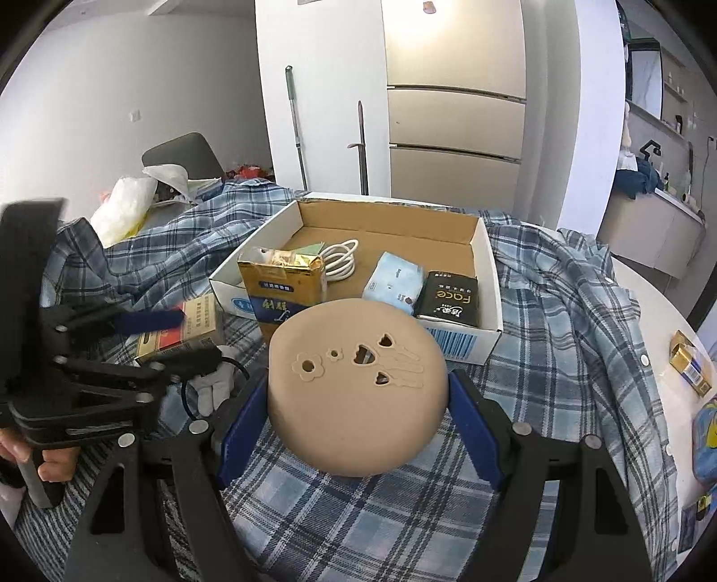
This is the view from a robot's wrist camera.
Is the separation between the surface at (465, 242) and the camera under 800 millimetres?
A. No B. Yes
B. Yes
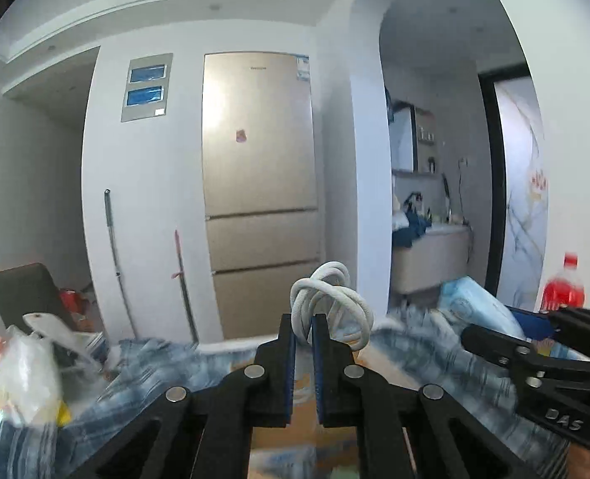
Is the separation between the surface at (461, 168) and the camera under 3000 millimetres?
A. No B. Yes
B. Yes
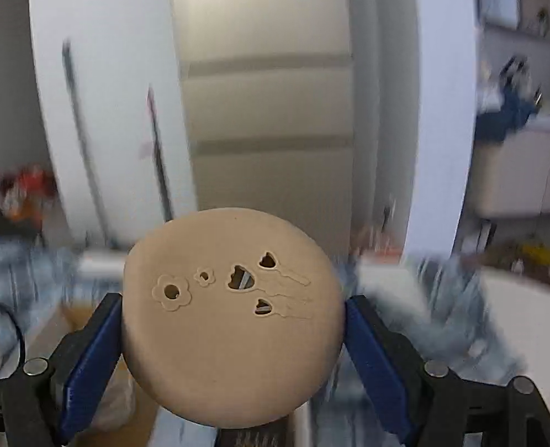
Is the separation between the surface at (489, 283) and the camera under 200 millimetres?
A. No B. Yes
A. No
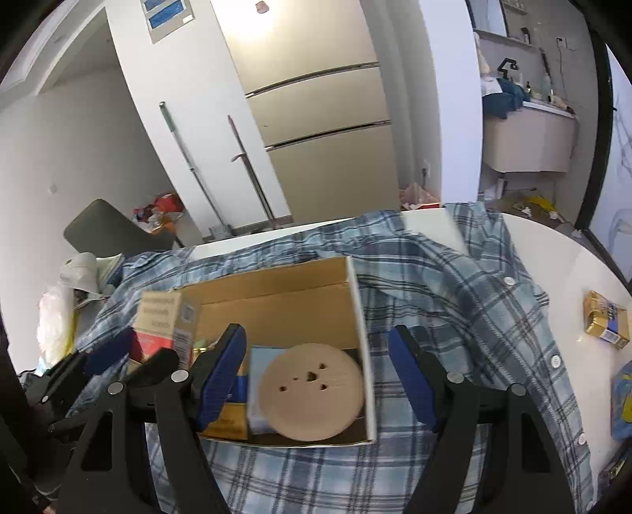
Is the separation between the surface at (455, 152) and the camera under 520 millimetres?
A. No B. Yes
A. No
